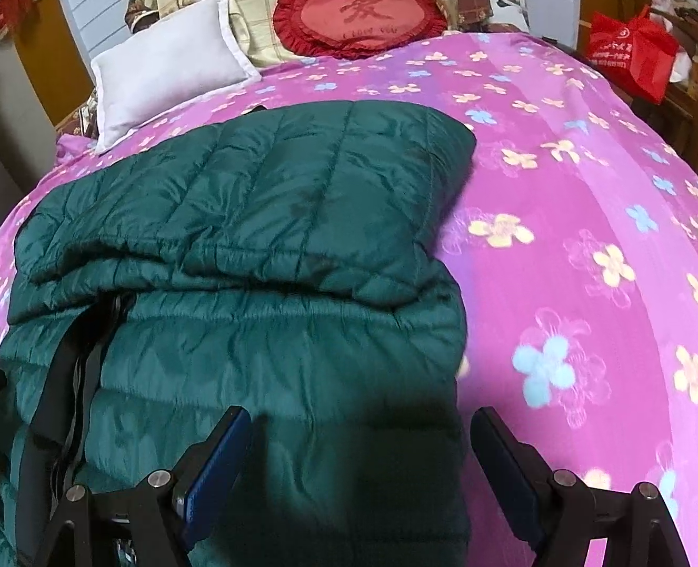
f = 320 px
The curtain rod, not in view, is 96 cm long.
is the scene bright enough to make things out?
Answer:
Yes, it's lit well enough to see everything clearly, though the lower middle is a bit shadowed.
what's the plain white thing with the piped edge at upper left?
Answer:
a pillow
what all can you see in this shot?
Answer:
A folded padded garment, a patterned bed cover, some pillows, a red bag and two dark gripper fingers.
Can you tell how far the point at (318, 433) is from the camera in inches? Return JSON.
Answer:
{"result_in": 4.6}
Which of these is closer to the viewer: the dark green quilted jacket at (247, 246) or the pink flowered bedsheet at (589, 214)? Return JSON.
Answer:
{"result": "dark green quilted jacket"}
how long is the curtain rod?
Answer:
The curtain rod is 96 cm long.
